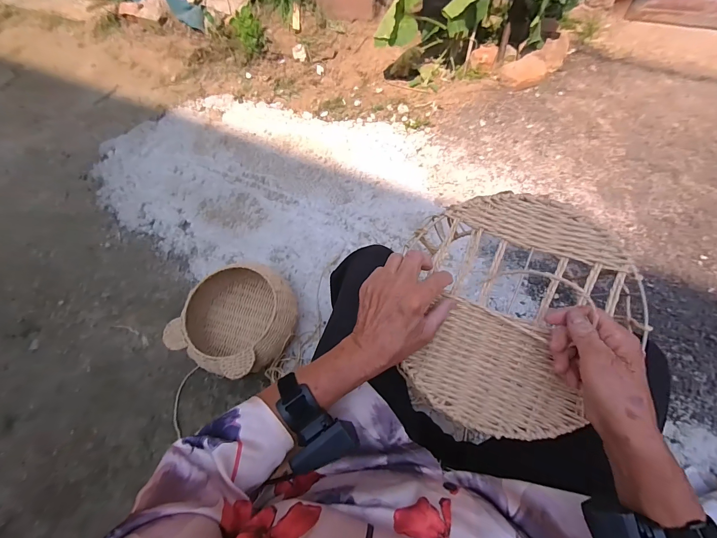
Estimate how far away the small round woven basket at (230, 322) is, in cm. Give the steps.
Opposite edges: (273, 269), (202, 369)
Actual size ≈ 32.2 cm
Apparent size = √((273 - 202)² + (369 - 269)²) = 123 px
Focal length ≈ 330 px
Depth = focal length · actual size / apparent size = 330 · 32.2 / 123 = 86.4 cm
